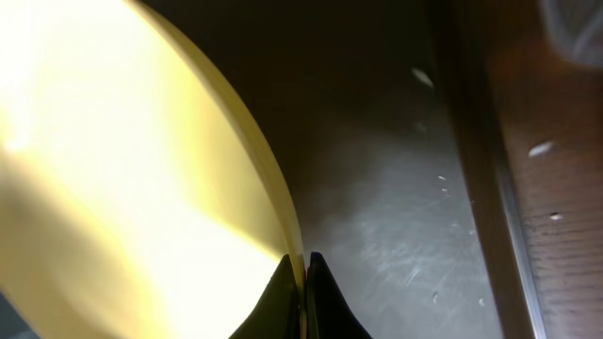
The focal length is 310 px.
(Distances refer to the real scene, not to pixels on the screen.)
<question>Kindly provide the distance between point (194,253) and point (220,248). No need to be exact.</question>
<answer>Estimated: 17 millimetres.</answer>
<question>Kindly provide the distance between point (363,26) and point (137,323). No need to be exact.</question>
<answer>Estimated: 189 millimetres.</answer>
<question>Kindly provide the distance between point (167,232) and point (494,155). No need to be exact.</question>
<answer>Estimated: 151 millimetres.</answer>
